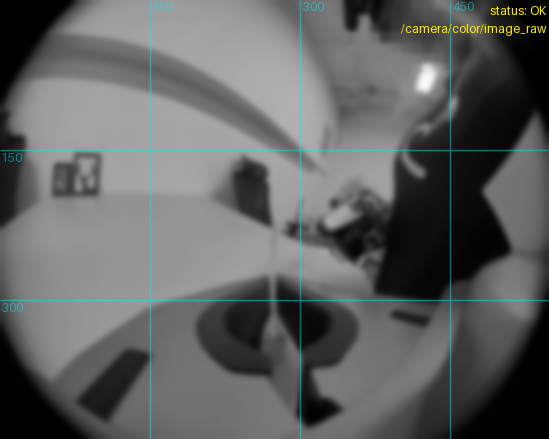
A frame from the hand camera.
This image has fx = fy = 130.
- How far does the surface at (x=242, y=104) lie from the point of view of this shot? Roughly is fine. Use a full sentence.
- In camera coordinates, the surface at (x=242, y=104) has a depth of 27 inches.
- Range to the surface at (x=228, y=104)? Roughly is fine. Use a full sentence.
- From the lens, the surface at (x=228, y=104) is about 27 inches away.
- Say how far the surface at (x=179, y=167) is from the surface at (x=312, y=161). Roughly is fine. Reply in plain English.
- Straight-line distance, the surface at (x=179, y=167) to the surface at (x=312, y=161): 63 inches.
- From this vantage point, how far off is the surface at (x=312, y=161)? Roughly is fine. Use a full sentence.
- Along the camera's viewing axis, the surface at (x=312, y=161) is 66 inches out.
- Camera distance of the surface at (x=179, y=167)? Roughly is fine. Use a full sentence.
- Measured from the camera, the surface at (x=179, y=167) is 25 inches away.
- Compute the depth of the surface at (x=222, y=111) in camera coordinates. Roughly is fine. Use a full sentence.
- The range from the camera to the surface at (x=222, y=111) is 27 inches.
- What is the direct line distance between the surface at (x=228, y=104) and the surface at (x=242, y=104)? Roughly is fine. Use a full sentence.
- The distance separating the surface at (x=228, y=104) and the surface at (x=242, y=104) is roughly 4 inches.
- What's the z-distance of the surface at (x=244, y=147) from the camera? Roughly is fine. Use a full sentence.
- From where the picture was taken, the surface at (x=244, y=147) is about 37 inches away.
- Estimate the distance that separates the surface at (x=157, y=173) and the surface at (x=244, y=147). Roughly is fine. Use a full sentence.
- Measured point to point, the surface at (x=157, y=173) and the surface at (x=244, y=147) are 25 inches apart.
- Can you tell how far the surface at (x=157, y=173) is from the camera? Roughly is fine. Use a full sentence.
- Along the camera's viewing axis, the surface at (x=157, y=173) is 22 inches out.
